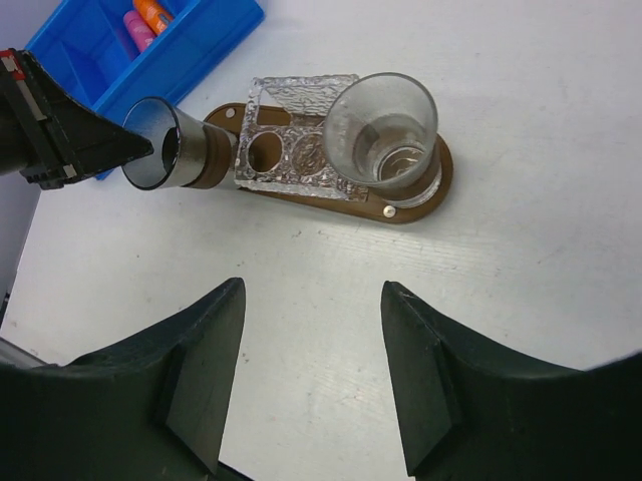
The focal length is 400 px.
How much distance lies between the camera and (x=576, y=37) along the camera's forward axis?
359 millimetres

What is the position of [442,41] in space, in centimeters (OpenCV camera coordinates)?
(12.9, -20.6, 40.8)

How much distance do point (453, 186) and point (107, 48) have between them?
0.57m

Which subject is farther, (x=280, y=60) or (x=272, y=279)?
(x=280, y=60)

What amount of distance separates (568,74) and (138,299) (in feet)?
1.78

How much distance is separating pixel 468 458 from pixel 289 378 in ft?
1.21

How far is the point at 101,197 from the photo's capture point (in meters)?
0.57

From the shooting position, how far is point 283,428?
41.1 cm

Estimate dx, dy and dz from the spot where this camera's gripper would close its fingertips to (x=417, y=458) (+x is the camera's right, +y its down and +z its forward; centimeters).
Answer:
(2.7, 3.5, -5.3)

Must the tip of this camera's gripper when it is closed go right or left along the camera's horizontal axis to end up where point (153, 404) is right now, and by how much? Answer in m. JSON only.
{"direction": "left", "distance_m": 0.026}

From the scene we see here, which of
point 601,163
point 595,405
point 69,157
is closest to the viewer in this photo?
point 595,405

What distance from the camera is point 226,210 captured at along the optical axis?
19.00 inches

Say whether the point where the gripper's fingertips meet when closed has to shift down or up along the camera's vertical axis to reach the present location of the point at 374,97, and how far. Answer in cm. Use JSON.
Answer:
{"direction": "up", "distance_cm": 12.5}

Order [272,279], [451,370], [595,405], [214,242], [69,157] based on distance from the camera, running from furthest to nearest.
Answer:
[214,242], [272,279], [69,157], [451,370], [595,405]

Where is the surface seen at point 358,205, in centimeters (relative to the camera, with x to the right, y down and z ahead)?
(3.9, -3.3, 38.9)

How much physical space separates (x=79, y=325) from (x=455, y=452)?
23.93 inches

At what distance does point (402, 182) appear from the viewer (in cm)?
27.9

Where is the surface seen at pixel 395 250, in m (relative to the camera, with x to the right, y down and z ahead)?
(0.076, 0.011, 0.394)

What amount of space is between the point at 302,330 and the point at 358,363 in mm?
69

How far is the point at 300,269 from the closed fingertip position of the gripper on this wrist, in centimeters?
28.3

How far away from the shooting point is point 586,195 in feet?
1.10

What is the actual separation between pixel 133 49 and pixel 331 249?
420 millimetres

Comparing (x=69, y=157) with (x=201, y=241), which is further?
(x=201, y=241)

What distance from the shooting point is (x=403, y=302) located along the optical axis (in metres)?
0.12

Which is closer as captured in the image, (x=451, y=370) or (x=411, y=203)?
(x=451, y=370)

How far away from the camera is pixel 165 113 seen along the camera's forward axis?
0.35m

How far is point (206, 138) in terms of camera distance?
0.35 metres
